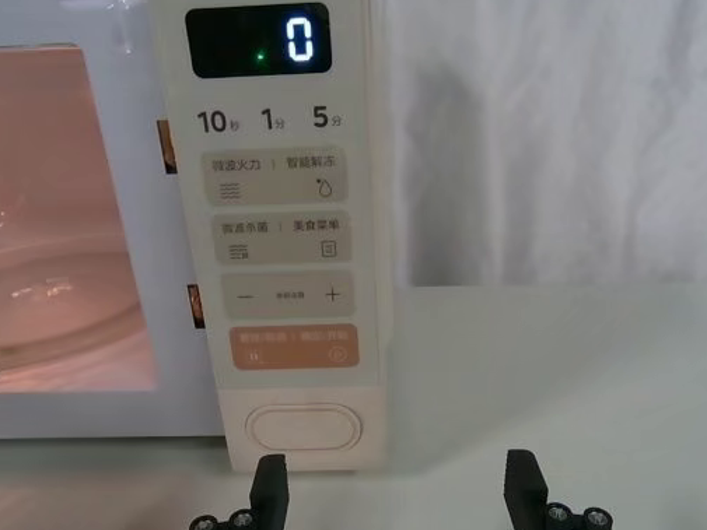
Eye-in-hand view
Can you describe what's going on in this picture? A microwave with a cream control panel stands on a pale surface, with its lit interior glowing pinkish-orange on the left. The panel has a lit digital display, Chinese-labelled controls and a large rounded button at the bottom. A white, fabric-like backdrop hangs behind, and two black gripper jaws show at the bottom edge.
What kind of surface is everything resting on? It is a plain, pale, smooth surface that looks like a tabletop.
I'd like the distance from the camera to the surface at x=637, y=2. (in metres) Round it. About 0.49 meters
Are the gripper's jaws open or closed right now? The gripper is open, with a clear gap between its two black jaws.
